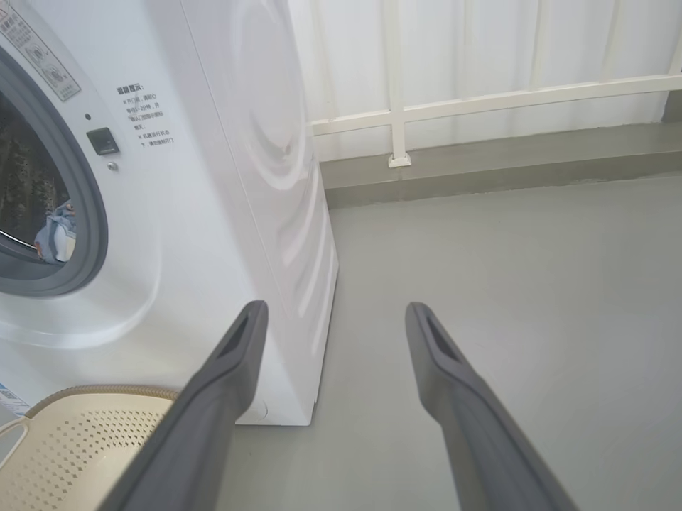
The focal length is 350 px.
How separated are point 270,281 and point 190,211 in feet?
0.387

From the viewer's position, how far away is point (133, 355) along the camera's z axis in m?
0.417

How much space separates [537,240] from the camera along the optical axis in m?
0.747

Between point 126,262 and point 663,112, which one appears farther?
point 663,112

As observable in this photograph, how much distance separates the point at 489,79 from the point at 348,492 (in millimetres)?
975

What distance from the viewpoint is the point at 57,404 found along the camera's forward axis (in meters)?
0.460

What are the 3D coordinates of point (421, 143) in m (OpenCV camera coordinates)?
(0.239, -0.338, 1.057)

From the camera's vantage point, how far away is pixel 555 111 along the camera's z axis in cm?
98.5

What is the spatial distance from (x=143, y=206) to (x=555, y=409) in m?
0.543

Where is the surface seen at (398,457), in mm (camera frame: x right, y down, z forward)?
(72, 256, 441)

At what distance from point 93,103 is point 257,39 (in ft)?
0.625

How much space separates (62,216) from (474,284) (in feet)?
2.199

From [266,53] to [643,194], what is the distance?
0.892m

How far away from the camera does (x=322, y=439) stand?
475 mm

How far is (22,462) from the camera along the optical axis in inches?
16.71

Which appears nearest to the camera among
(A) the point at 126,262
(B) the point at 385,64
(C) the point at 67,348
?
(A) the point at 126,262

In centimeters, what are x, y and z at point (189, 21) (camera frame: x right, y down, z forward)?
(-11.3, -17.4, 24.6)

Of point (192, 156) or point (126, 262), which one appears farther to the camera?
point (126, 262)

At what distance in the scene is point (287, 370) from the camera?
41.1cm

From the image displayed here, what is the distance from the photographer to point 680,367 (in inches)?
18.55

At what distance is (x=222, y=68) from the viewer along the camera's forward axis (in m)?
0.292

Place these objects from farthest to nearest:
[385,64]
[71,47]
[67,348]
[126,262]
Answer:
1. [385,64]
2. [67,348]
3. [126,262]
4. [71,47]

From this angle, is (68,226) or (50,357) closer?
(68,226)
